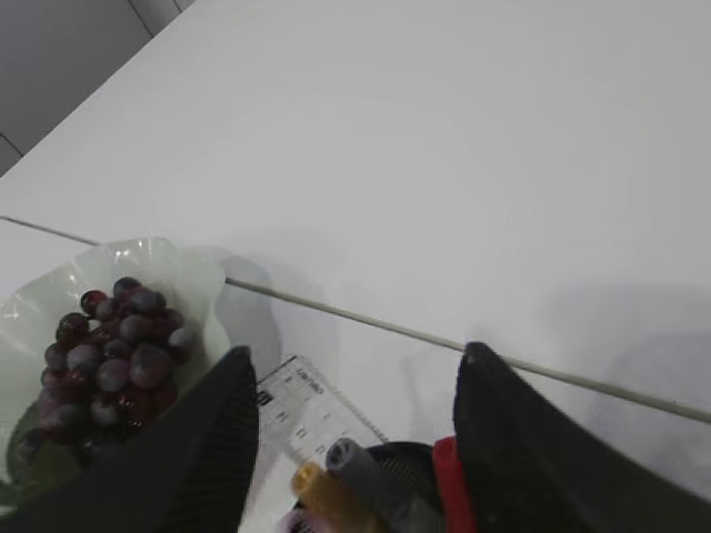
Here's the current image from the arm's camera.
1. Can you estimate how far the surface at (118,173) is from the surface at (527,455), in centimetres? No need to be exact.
60 centimetres
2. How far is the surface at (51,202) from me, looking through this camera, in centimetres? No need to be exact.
60 centimetres
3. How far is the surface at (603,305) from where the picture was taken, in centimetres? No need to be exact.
31 centimetres
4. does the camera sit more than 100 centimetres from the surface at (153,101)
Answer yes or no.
no
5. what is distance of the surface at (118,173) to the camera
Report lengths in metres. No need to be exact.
0.59 metres
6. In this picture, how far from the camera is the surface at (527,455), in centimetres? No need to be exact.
8 centimetres
